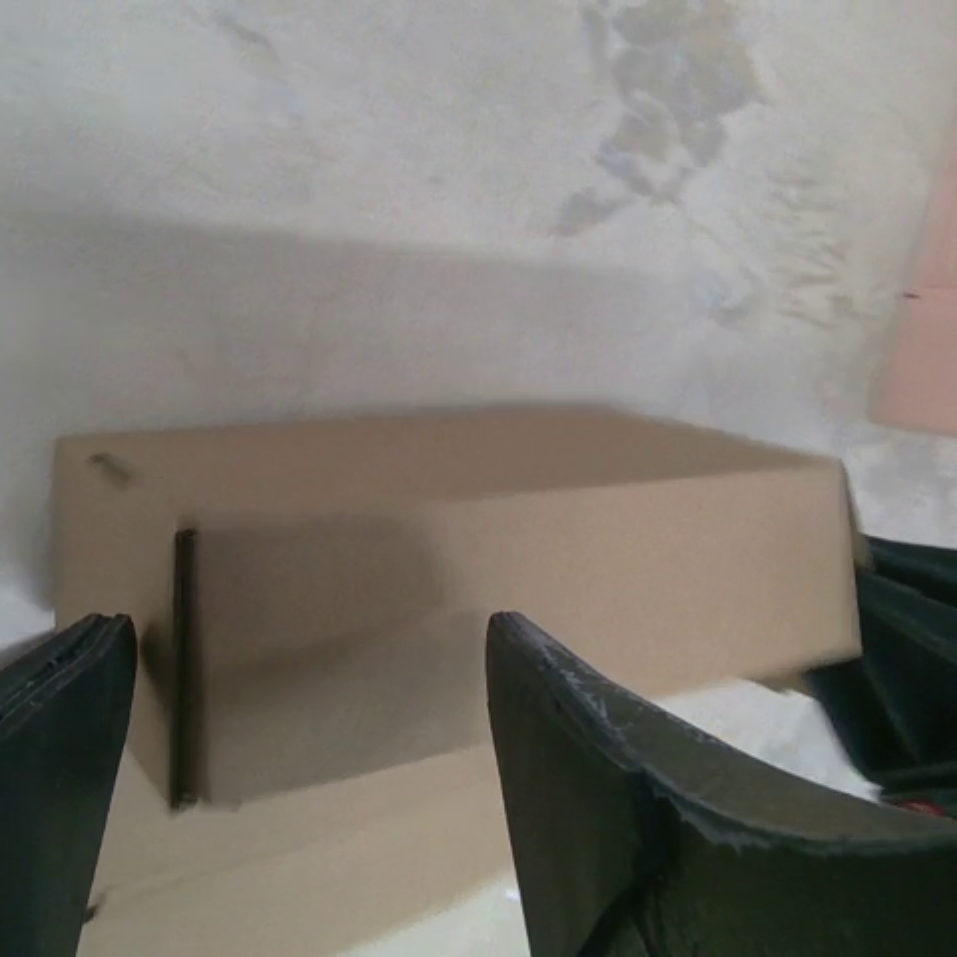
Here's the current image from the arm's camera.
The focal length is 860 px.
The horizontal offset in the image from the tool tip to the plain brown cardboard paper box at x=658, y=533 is 0.074 m right.
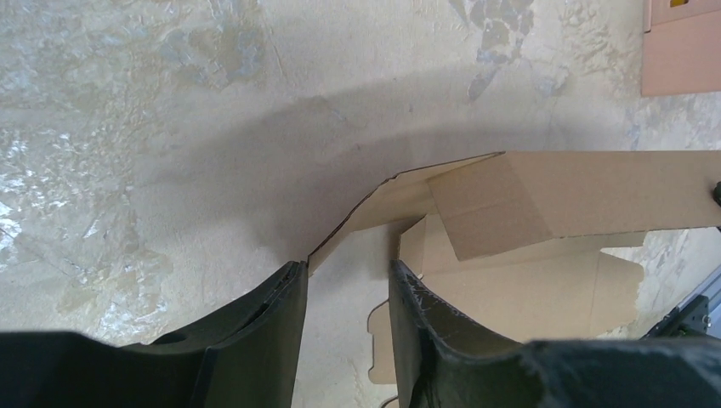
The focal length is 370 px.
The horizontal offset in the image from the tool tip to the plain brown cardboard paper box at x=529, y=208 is 0.076 m right.
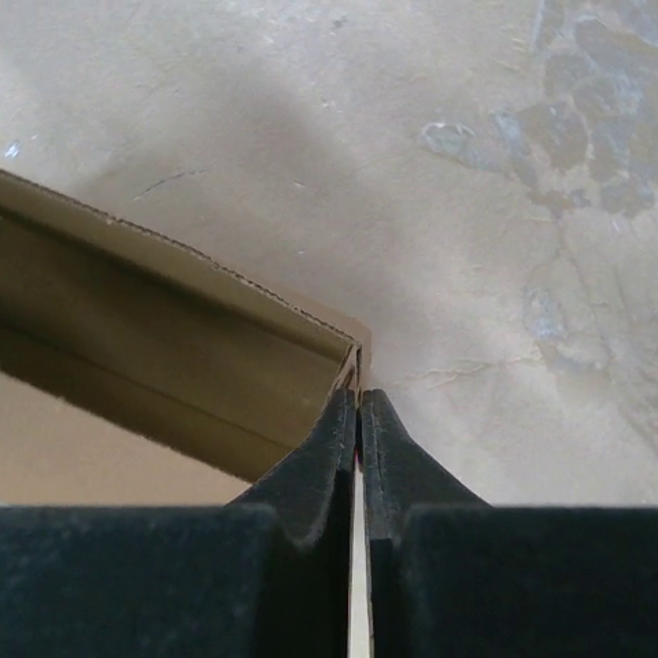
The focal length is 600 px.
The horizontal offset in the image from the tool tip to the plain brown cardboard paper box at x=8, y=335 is 0.156 m left.
